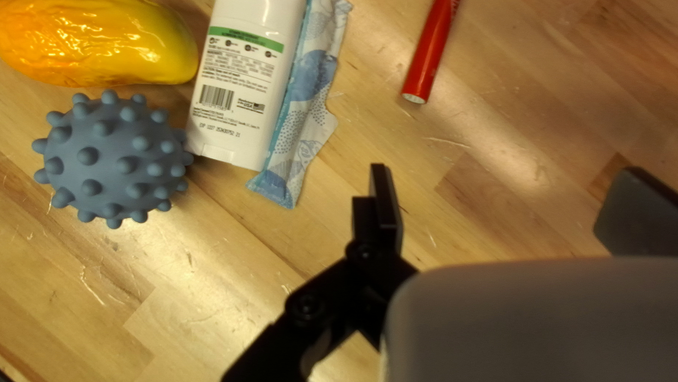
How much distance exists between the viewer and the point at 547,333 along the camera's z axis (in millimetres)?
64

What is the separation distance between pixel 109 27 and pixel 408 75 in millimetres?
180

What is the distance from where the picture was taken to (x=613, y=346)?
6.2 centimetres

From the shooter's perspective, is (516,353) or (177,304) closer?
(516,353)

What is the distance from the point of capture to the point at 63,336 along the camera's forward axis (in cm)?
25.7

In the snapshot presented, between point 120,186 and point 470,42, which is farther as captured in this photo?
point 470,42

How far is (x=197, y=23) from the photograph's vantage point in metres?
0.257

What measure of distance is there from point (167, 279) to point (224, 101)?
0.421 ft

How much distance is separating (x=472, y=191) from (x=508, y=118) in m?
0.056

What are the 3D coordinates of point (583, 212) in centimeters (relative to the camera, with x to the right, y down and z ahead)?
(17.1, 1.6, 25.9)

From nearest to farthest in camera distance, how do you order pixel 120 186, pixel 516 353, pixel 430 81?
pixel 516 353 → pixel 120 186 → pixel 430 81

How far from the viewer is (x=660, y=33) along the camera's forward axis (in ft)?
0.856

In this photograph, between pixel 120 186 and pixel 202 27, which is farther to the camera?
pixel 202 27

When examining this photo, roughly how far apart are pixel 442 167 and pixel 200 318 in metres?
0.197

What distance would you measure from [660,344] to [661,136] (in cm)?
27.0

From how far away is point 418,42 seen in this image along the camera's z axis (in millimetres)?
249

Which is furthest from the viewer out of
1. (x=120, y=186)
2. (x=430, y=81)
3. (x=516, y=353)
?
(x=430, y=81)

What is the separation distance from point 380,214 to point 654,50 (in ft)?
0.907

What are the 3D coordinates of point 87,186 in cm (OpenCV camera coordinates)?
(-12.2, -0.1, 18.4)

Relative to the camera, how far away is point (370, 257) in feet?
0.330

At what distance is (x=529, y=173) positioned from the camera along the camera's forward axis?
26.0 centimetres

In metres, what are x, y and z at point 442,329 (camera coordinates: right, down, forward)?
(0.019, 0.025, 0.067)

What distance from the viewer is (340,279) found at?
101 millimetres
